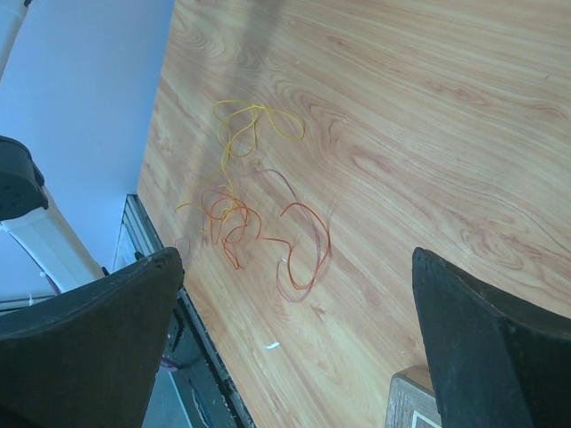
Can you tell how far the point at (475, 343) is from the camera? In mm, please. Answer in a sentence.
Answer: The camera sees the point at (475, 343) at a depth of 86 mm.
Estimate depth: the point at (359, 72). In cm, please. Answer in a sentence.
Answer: The distance between the lens and the point at (359, 72) is 34.5 cm.
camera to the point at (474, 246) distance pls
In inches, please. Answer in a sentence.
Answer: Measured from the camera, the point at (474, 246) is 10.2 in away.
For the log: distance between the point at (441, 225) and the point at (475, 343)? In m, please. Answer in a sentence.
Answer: The point at (475, 343) lies at a distance from the point at (441, 225) of about 0.208 m.
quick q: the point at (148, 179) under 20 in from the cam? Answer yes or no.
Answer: no
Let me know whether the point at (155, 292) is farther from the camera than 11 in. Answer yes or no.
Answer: no
